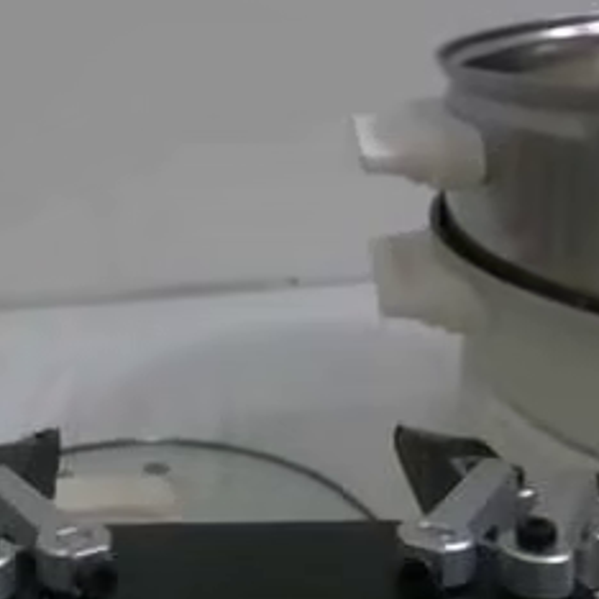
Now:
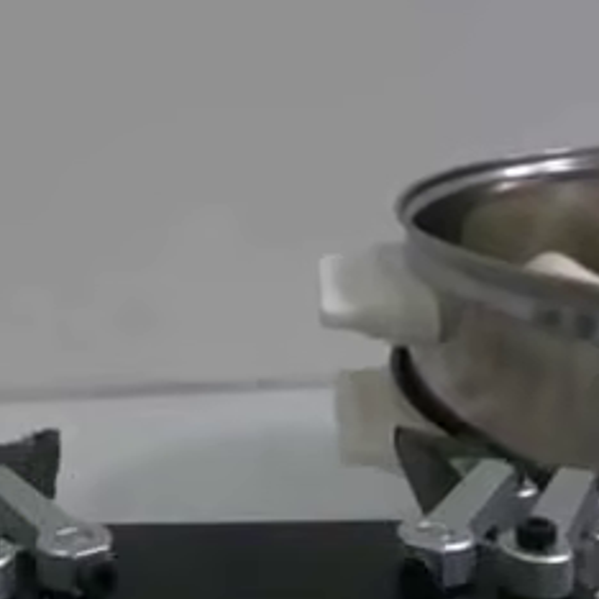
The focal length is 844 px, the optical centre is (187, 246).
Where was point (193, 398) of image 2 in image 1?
[218, 298]
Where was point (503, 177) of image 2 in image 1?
[544, 39]
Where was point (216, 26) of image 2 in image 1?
out of view
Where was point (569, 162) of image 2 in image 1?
out of view
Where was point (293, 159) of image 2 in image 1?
[316, 51]
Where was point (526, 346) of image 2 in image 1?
[575, 166]
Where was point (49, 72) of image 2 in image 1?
out of view
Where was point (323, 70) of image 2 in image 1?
out of view
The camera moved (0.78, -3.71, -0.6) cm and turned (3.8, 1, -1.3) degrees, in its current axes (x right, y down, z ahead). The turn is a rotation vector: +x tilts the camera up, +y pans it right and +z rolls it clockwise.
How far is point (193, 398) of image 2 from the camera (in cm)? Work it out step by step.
Same point in image 1: (218, 298)
Lens distortion: small
Without the rotation = (218, 298) rotated by (-3.8, -1, 1.3) degrees = (202, 355)
Disparity in y = 355 - 398 = -43 px
Pixels from centre = 355 - 246 = 109 px
Depth = (focal length * move down - pixels from centre * move ahead) / disparity = (844 * (-3.71) - 109 * (-0.6)) / (-43) = (-3131.24 - (-65.4)) / (-43) = -3065.84 / (-43) = 71.3 cm
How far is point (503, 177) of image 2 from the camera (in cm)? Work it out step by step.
Same point in image 1: (544, 39)
Lens distortion: small
Without the rotation = (544, 39) rotated by (-3.8, -1, 1.3) degrees = (526, 106)
Disparity in y = 106 - 177 = -71 px
Pixels from centre = 106 - 246 = -140 px
Depth = (focal length * move down - pixels from centre * move ahead) / disparity = (844 * (-3.71) - (-140) * (-0.6)) / (-71) = (-3131.24 - 84) / (-71) = -3215.24 / (-71) = 45.3 cm
